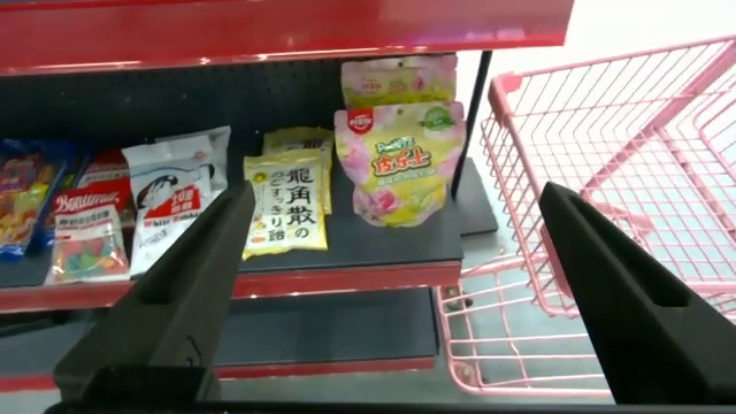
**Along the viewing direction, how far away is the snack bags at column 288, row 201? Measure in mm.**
604

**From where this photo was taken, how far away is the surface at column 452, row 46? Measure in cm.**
23.9

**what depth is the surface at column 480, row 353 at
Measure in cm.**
95.5

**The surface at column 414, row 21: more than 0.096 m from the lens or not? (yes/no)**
Yes

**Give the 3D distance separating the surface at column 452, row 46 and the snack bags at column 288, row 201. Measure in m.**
0.418

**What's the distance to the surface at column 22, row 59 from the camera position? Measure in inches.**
9.1

